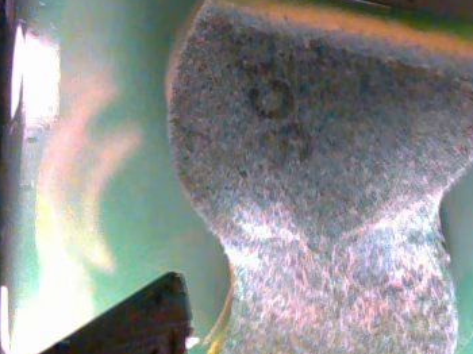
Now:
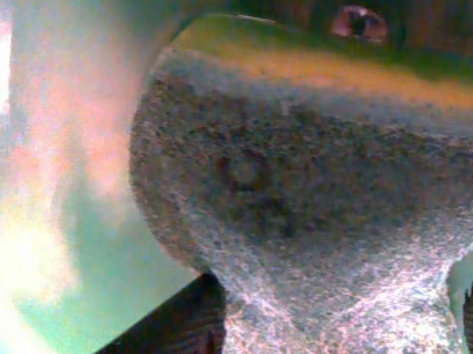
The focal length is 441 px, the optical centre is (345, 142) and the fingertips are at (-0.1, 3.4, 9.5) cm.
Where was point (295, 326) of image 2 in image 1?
[309, 248]
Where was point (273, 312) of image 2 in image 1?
[290, 238]
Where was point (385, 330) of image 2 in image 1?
[386, 258]
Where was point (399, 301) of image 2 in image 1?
[397, 230]
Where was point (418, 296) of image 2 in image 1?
[413, 226]
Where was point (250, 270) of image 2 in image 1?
[271, 196]
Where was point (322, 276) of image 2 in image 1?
[333, 194]
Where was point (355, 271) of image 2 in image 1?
[361, 191]
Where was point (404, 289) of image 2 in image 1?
[401, 217]
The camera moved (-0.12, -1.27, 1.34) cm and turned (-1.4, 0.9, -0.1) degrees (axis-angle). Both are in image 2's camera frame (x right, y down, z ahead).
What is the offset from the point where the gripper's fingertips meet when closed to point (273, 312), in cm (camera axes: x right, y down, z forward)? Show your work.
Same point in image 1: (290, 238)
Lens distortion: small
Corrected for the turn = (290, 238) rotated by (1.4, -0.9, 0.1) degrees = (283, 227)
Shift in y = 227 - 312 = -85 px
Pixels from centre = 227 - 142 = 85 px
Depth = (focal length · move down - pixels from centre · move ahead) / shift = (441 · (-1.27) - 85 · 1.34) / (-85) = (-560.07 - 113.9) / (-85) = -673.97 / (-85) = 7.9 cm
Right of the camera = (x - centre x) · depth / focal length = (273 - 345) · 7.9 / 441 = -1.3 cm
Down from the camera = (y - centre y) · depth / focal length = (312 - 142) · 7.9 / 441 = 3.0 cm
Offset = (right, down, depth) - fingertips = (-1.3, 3.0, 7.9) - (-0.1, 3.4, 9.5) = (-1.2, -0.4, -1.6) cm
Between the fingers? yes
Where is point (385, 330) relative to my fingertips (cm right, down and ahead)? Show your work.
Same point in image 1: (386, 258)
Lens distortion: small
Corrected for the turn = (386, 258) rotated by (1.4, -0.9, 0.1) degrees = (379, 246)
Shift in y = 246 - 330 = -84 px
Pixels from centre = 246 - 142 = 104 px
Depth = (focal length · move down - pixels from centre · move ahead) / shift = (441 · (-1.27) - 104 · 1.34) / (-84) = (-560.07 - 139.36) / (-84) = -699.43 / (-84) = 8.3 cm
Right of the camera = (x - centre x) · depth / focal length = (385 - 345) · 8.3 / 441 = 0.8 cm
Down from the camera = (y - centre y) · depth / focal length = (330 - 142) · 8.3 / 441 = 3.5 cm
Offset = (right, down, depth) - fingertips = (0.8, 3.5, 8.3) - (-0.1, 3.4, 9.5) = (0.9, 0.1, -1.2) cm
Between the fingers? yes
